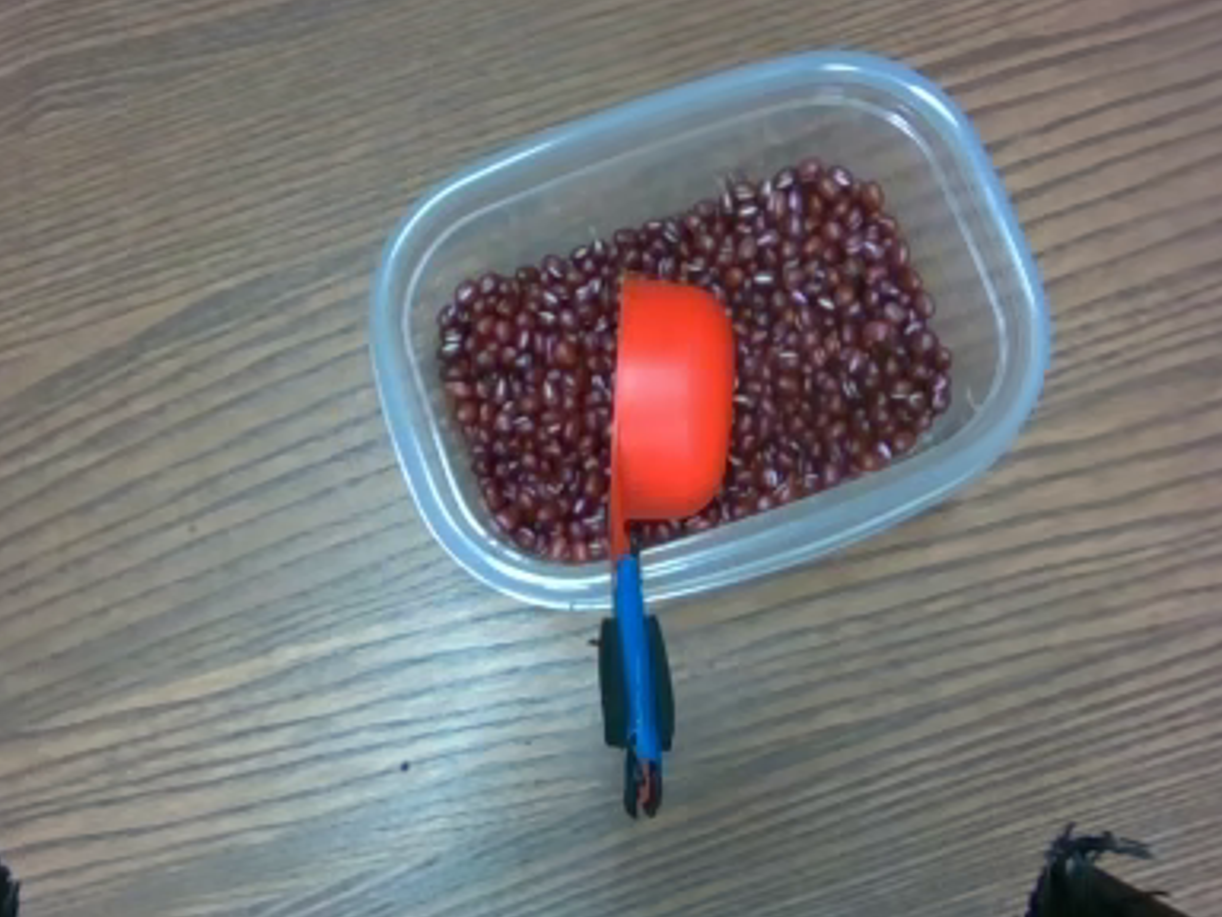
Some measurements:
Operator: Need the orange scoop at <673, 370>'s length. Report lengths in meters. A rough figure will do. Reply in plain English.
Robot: The object referred to as the orange scoop at <673, 370> is roughly 0.06 meters long.
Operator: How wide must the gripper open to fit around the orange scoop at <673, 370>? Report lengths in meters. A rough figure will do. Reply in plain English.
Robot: Side to side, the width of the orange scoop at <673, 370> is about 0.03 meters.
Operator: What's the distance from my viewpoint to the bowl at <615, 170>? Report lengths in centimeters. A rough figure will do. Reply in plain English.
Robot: The bowl at <615, 170> lies at roughly 27 centimeters from the camera.
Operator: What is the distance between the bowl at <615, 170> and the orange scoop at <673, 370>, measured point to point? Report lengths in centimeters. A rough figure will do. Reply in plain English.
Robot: The estimated distance from the orange scoop at <673, 370> to the bowl at <615, 170> is 6 centimeters.
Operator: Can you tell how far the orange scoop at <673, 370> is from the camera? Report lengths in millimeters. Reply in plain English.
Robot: The z-distance from the camera to the orange scoop at <673, 370> is 250 millimeters.
